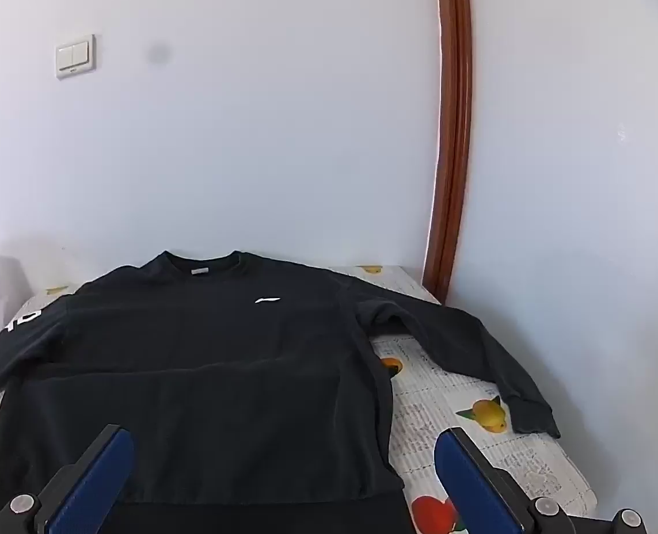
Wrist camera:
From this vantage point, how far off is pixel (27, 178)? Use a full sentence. From the lens, pixel (27, 178) is about 54.6 centimetres away.
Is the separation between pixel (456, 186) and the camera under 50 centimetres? No.
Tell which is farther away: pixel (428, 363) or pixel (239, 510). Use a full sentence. Checking pixel (428, 363) against pixel (239, 510), the farther from the camera turns out to be pixel (428, 363).
